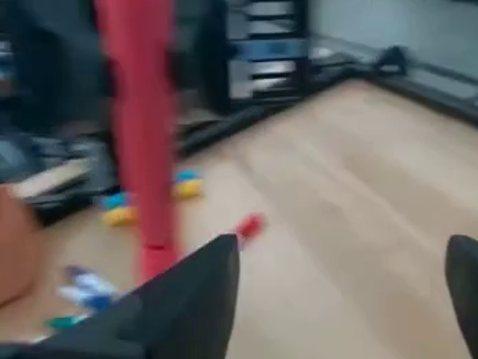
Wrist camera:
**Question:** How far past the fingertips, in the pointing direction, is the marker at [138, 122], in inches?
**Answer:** 1.6 inches

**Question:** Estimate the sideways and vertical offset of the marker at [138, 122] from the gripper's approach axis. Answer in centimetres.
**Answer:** 5.9 centimetres to the left, then 2.6 centimetres up

